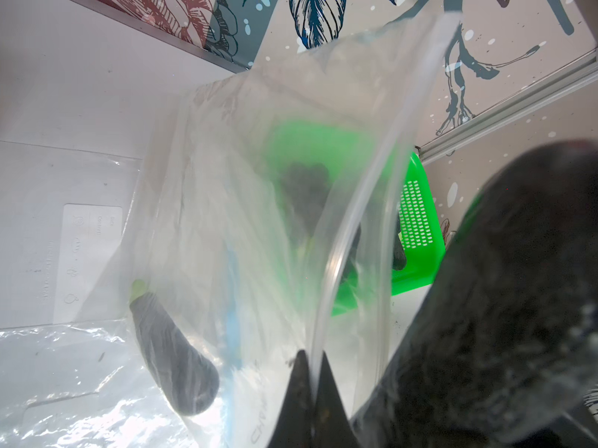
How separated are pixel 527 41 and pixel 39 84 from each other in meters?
0.77

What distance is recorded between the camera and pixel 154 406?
0.957 ft

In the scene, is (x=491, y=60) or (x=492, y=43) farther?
(x=491, y=60)

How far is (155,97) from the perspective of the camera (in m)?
0.37

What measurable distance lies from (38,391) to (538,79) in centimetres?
93.8

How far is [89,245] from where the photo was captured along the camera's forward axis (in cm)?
29.4

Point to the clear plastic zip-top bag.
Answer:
(246,186)

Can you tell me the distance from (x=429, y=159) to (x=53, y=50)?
846mm

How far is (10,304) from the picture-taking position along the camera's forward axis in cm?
25.4

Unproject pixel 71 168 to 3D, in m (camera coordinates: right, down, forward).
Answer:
(-0.264, -0.061, 0.302)

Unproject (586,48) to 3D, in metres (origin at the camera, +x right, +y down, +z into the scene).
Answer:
(0.560, -0.320, 0.460)

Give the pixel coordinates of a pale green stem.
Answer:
(139, 288)

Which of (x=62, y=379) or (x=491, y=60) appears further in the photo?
(x=491, y=60)

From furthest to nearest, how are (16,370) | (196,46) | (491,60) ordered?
(491,60)
(196,46)
(16,370)

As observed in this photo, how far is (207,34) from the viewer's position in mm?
436

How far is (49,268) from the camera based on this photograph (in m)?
0.27

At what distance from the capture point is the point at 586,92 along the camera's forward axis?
482 mm

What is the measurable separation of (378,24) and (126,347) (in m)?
0.58

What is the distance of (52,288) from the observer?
27.1 cm
